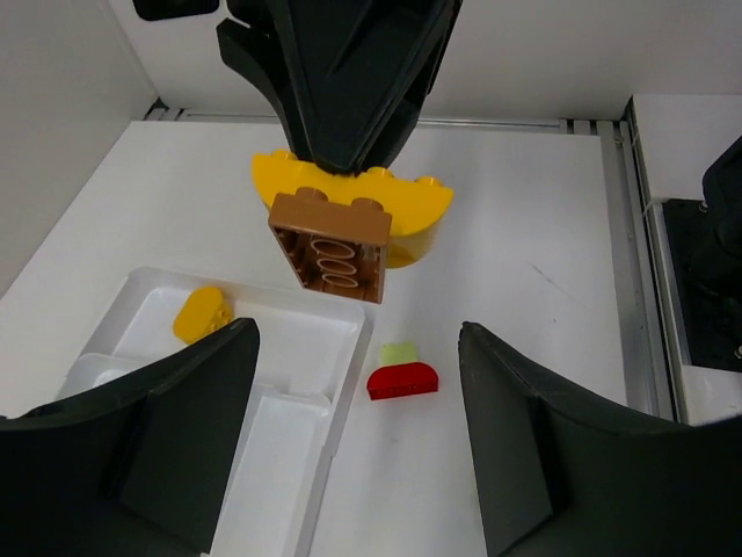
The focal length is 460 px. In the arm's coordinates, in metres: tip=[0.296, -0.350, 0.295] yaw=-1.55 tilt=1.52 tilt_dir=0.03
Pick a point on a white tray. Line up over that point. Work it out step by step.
White tray: pixel (313, 342)
Where the gripper would land: (408, 503)
Offset right in the image ~ -0.089 m
Offset up in the image ~ 0.150 m
Image right, in the arm's axes = (cos(yaw), sin(yaw)) = (cos(-1.55), sin(-1.55)) = (0.021, -1.000)
Image up, in the arm's axes = (-sin(yaw), cos(yaw)) = (1.000, 0.021)
Move = offset right * image right + offset up * image up = -0.089 * (0.021, -1.000) + 0.150 * (1.000, 0.021) = (0.148, 0.092) m
Target = tip + move = (0.296, -0.350) + (0.148, 0.092) = (0.444, -0.258) m
Length of the move = sqrt(0.148**2 + 0.092**2) = 0.174 m
Lined up to begin with (within 0.02 m)? 0.174 >= 0.02, so no
